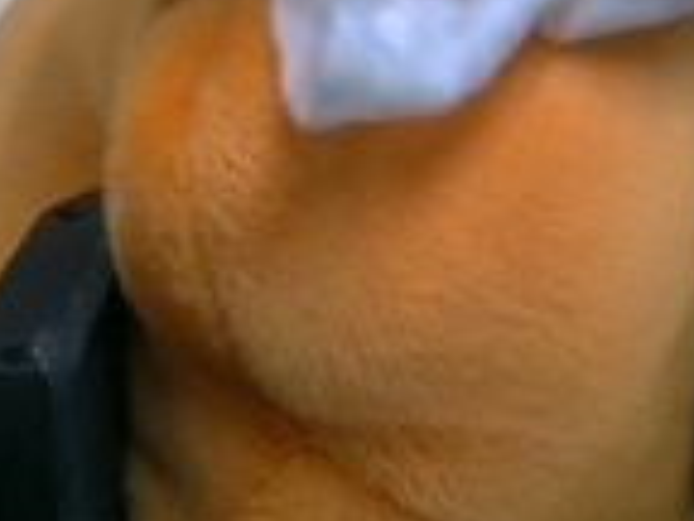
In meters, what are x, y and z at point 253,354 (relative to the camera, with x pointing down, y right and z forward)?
(0.007, -0.007, 0.074)

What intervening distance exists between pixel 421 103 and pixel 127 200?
2.2 cm

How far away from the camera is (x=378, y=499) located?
0.08m

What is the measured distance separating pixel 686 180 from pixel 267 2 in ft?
0.12

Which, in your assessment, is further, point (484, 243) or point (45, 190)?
point (45, 190)

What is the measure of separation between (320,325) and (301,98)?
0.02 m

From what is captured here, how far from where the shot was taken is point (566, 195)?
0.250 ft

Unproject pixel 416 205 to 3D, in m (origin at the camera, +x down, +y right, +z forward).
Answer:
(-0.004, 0.005, 0.074)

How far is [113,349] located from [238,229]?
0.01 metres

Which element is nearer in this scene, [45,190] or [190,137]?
[190,137]

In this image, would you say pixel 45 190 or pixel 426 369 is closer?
pixel 426 369

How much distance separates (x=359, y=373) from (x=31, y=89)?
45 millimetres

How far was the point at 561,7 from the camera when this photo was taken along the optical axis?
7.7cm

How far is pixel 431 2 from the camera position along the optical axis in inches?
2.95

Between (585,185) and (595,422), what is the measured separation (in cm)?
1.7

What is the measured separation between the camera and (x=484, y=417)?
75 millimetres

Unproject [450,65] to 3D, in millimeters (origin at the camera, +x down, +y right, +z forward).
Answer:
(-13, 7, 72)

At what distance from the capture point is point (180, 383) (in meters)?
0.08

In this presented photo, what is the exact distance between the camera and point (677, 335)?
8.0 centimetres

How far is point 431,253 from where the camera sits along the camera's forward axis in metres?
0.07

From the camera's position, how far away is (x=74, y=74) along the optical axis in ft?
0.31
